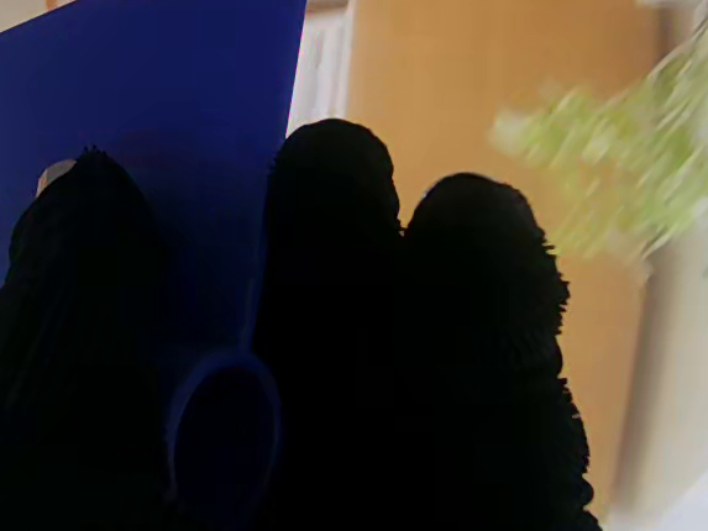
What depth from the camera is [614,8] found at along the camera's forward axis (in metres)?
0.398

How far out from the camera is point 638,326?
368 mm

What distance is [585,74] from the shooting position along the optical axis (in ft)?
1.275

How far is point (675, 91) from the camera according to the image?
15.20 inches

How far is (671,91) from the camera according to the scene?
0.386 meters

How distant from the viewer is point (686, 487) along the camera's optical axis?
0.366 meters

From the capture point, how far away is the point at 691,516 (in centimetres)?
36.5

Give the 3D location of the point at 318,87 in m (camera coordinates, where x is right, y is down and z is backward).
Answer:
(-0.022, -0.102, -0.388)

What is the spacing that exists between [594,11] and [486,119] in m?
0.085

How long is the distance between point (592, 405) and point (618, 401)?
12 mm

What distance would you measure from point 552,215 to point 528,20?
0.112 meters

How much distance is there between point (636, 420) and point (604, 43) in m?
0.197

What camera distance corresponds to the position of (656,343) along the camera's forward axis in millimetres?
367

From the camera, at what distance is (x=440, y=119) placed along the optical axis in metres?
0.383

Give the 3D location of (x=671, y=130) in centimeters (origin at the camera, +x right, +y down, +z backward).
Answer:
(15.7, -6.9, -38.1)

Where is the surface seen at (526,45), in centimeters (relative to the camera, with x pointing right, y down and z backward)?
(9.0, -12.0, -39.3)
